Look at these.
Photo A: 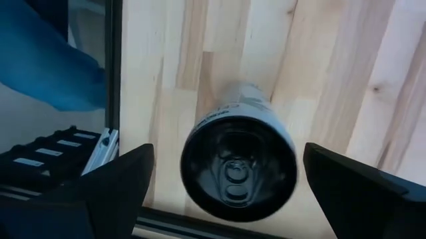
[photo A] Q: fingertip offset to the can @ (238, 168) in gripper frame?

Right by 1 millimeter, down by 1 millimeter, back by 9 millimeters

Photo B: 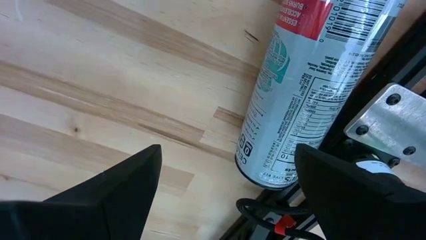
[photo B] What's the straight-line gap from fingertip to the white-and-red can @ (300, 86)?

56 millimeters

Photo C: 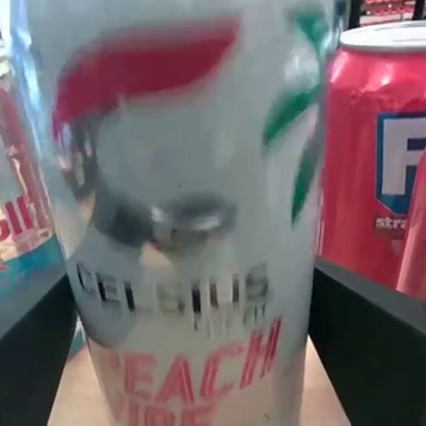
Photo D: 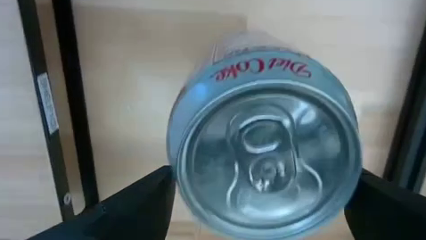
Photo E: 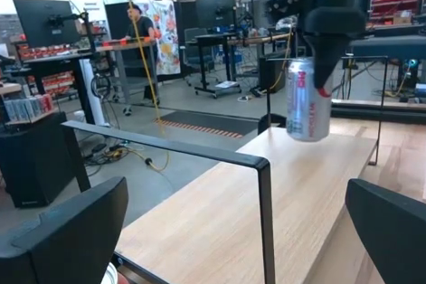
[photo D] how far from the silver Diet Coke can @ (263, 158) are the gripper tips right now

22 millimeters

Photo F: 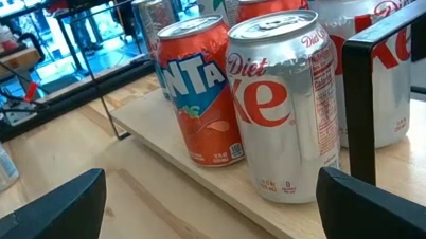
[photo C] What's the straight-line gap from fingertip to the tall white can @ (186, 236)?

46 millimeters

